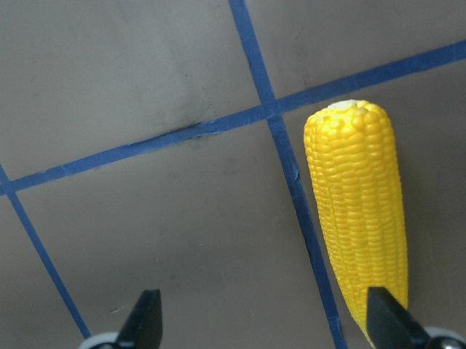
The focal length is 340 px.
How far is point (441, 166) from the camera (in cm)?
21.8
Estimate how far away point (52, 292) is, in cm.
32.4
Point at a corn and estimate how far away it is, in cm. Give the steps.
Position in the image: (348, 136)
Edge pixels: (321, 225), (402, 209)
Size in pixels = √((402 - 321)² + (225 - 209)²) = 83 px
Actual size ≈ 4.8 cm
Depth = focal length × actual size / size in pixels = 340 × 4.8 / 83 = 19.7 cm
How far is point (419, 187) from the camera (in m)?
0.23
